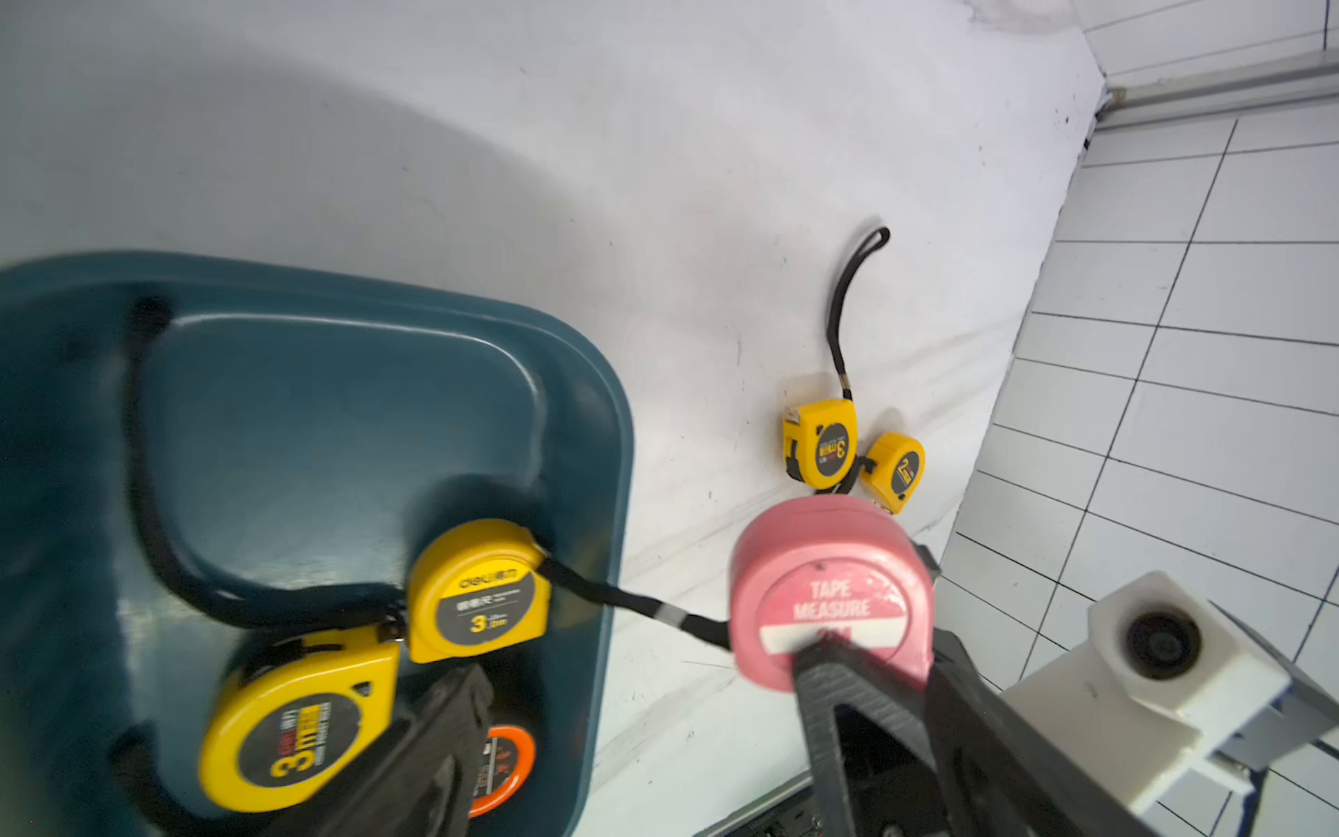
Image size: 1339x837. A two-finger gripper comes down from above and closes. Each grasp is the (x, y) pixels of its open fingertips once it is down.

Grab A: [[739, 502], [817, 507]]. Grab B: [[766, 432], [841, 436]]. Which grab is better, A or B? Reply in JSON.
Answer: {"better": "B", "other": "misses"}

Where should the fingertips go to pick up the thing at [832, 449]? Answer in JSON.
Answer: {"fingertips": [[802, 489], [808, 382]]}

